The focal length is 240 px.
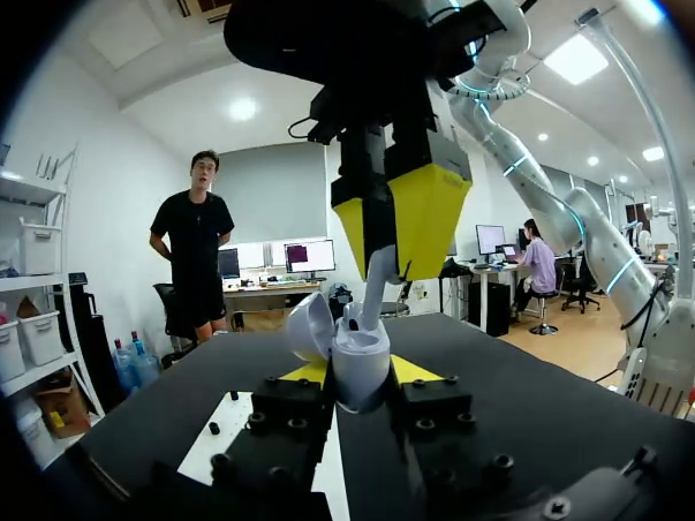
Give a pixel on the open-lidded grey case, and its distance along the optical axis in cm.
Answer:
(362, 352), 8.3 cm

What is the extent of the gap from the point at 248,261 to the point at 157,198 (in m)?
1.409

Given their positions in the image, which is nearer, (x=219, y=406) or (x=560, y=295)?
(x=219, y=406)

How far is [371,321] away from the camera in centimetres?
9.3

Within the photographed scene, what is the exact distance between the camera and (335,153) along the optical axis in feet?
9.622

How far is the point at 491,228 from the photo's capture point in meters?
2.568

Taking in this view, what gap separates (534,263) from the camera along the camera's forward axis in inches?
75.65

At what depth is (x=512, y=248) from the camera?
2.427m

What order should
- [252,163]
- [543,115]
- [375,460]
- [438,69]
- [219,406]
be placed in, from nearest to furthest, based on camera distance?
[438,69] → [375,460] → [219,406] → [543,115] → [252,163]

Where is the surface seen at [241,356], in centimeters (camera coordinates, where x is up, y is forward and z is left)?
(-20.1, 45.0, 22.6)

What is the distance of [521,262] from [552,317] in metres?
0.952

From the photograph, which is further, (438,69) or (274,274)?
(274,274)

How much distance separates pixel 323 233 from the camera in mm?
2935

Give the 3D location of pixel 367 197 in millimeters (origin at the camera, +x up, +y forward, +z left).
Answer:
(26, 97, -8)

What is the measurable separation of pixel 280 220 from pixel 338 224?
2.353 feet

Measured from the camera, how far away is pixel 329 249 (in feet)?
8.840

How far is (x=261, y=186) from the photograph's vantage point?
288.0cm

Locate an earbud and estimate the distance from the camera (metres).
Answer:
(376,282), 0.089 metres

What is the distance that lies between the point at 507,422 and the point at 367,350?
0.232 m
